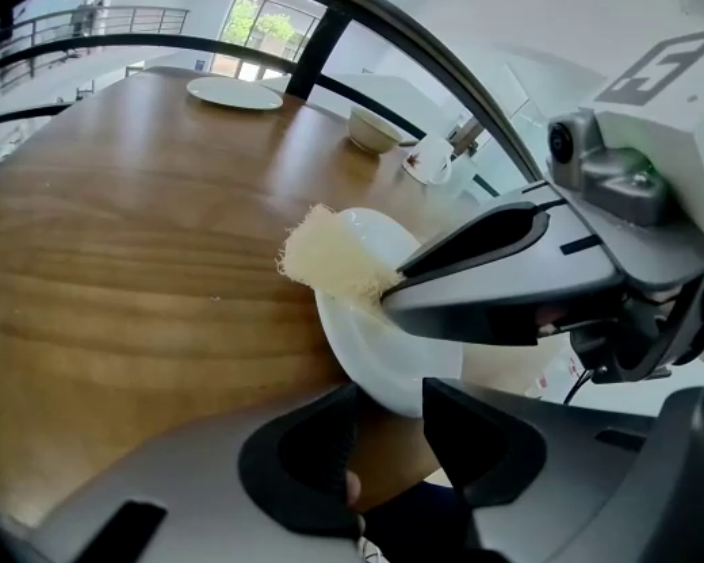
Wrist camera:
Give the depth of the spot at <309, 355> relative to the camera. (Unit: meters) 0.112
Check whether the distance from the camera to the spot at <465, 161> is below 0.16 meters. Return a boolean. False
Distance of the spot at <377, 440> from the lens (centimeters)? 9.8
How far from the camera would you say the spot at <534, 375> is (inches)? 8.0
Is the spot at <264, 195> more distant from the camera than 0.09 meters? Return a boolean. True
